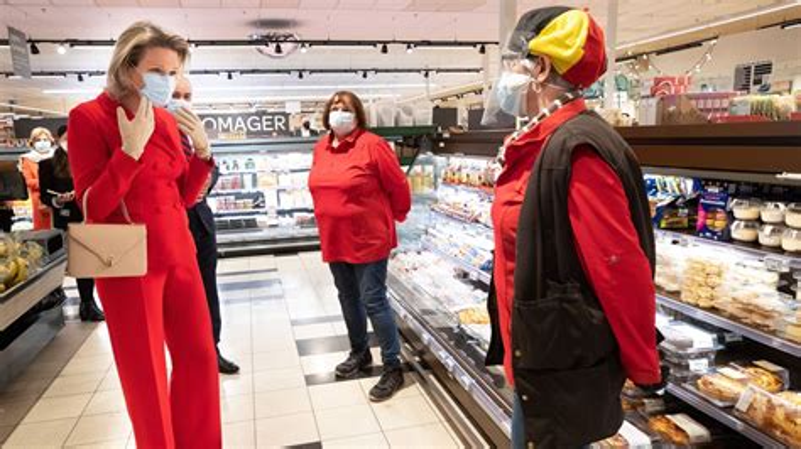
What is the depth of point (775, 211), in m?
2.10
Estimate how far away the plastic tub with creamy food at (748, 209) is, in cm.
218.6
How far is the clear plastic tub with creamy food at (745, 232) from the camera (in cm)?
220.3
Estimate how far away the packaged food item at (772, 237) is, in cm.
209.4
